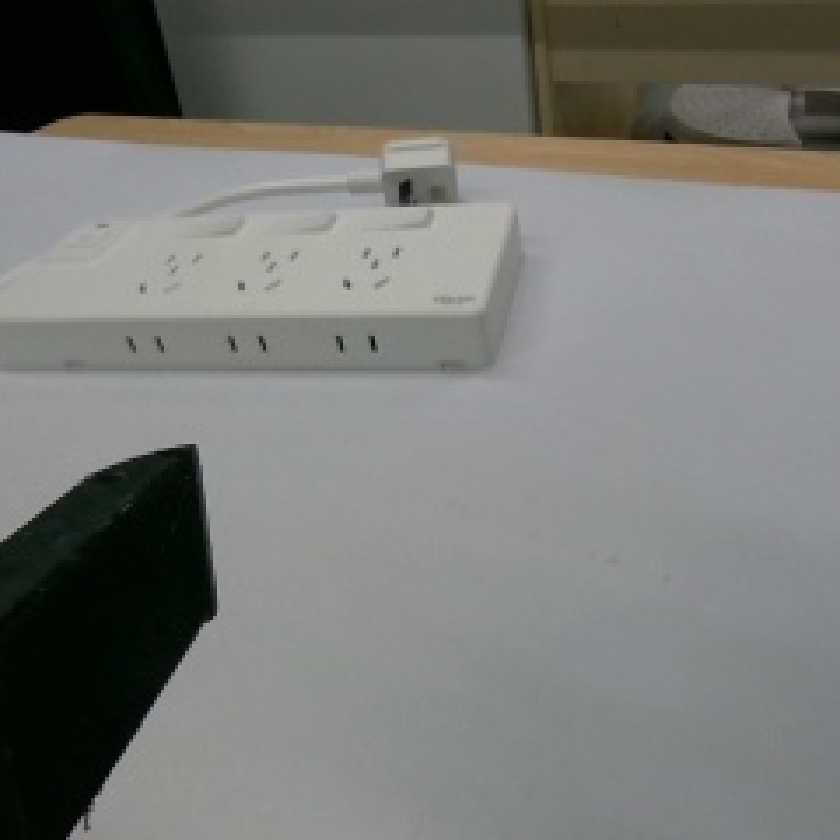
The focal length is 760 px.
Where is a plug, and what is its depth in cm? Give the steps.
Pixel: (418, 166)
Edges: (383, 171), (453, 171)
Size in the image = 453 - 383 = 70 px
Real size ≈ 3.2 cm
Depth = focal length × real size / size in the image = 760 × 3.2 / 70 = 34.7 cm
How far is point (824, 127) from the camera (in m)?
1.88
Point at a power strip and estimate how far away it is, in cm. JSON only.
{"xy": [344, 288], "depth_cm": 28.0}
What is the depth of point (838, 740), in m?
0.16
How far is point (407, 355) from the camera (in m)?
0.27
